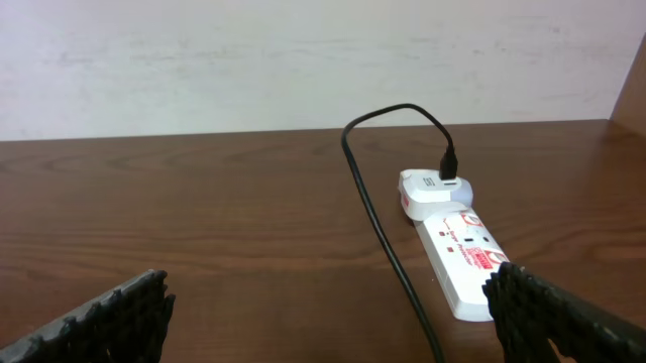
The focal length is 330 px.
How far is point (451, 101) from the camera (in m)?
0.598
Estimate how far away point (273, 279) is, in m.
0.314
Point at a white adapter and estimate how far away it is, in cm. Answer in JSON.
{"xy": [465, 252], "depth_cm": 30.1}
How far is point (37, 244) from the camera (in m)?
0.370
